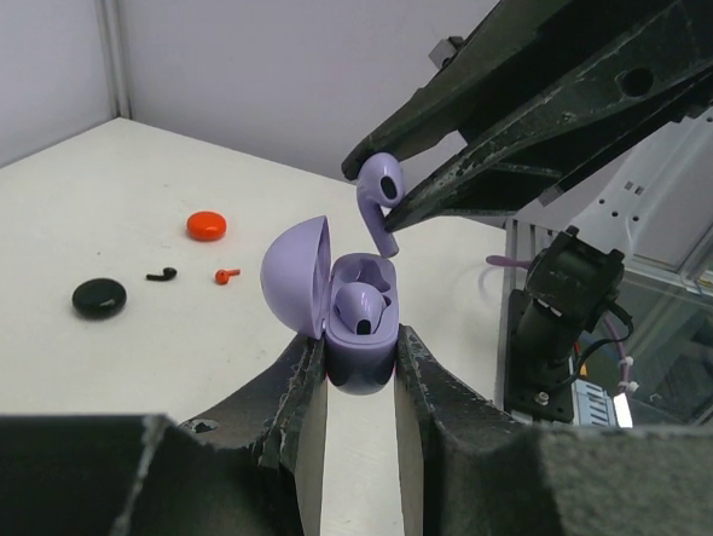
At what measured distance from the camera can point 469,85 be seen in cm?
13.7

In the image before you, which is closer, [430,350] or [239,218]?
[430,350]

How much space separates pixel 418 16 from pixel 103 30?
0.524 m

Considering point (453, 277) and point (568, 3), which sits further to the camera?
point (453, 277)

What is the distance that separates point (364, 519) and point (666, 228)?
0.658 m

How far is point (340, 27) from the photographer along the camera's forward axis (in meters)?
0.712

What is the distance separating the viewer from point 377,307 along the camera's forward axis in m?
0.130

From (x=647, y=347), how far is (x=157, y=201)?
82.1 cm

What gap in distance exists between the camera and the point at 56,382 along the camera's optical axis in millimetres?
407

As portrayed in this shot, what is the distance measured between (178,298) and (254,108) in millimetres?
433

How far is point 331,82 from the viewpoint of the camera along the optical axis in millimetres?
760

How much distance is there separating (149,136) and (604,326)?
76.5 cm

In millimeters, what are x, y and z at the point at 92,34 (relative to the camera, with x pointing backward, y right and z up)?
(-778, -430, 380)

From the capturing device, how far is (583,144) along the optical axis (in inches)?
6.34

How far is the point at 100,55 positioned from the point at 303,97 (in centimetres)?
35.7

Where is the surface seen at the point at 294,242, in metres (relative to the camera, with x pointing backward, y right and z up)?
(-0.132, -0.017, 0.007)

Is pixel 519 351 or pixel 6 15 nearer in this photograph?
pixel 519 351

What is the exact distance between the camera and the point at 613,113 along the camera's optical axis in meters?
0.137

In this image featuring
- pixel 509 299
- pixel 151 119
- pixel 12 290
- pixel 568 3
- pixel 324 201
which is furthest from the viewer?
pixel 151 119

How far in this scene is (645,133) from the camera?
0.169 meters

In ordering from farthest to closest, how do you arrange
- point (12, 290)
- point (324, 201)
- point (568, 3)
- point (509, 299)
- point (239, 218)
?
point (324, 201) → point (239, 218) → point (509, 299) → point (12, 290) → point (568, 3)

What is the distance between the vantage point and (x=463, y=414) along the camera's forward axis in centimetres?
8.0

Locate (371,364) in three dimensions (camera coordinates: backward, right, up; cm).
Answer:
(-12.7, 0.4, -2.6)
